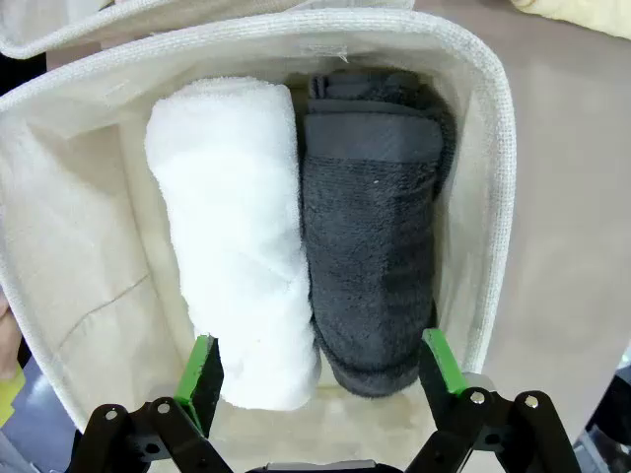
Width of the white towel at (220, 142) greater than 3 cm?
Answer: yes
